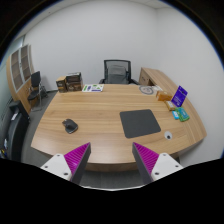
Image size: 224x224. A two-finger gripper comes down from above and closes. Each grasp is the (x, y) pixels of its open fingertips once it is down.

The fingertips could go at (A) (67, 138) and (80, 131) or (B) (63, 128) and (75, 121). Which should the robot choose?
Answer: B

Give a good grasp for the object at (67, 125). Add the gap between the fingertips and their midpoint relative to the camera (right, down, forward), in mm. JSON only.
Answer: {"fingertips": [[64, 127], [76, 122]], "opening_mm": 90, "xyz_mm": [-266, 87, 509]}

